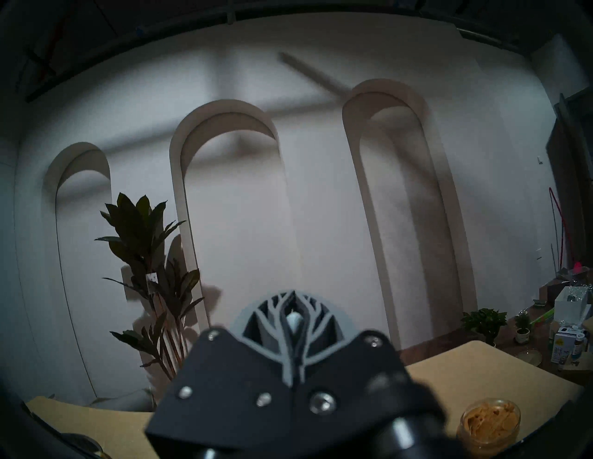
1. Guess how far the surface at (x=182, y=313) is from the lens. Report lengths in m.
Maybe 1.43 meters.
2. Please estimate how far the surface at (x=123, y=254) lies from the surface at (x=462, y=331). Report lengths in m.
approx 2.60 meters
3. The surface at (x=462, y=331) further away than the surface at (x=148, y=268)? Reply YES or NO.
YES.
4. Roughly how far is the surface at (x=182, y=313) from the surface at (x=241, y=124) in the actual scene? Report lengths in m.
Around 1.49 meters.
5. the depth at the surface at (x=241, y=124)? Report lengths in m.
Around 1.78 meters.
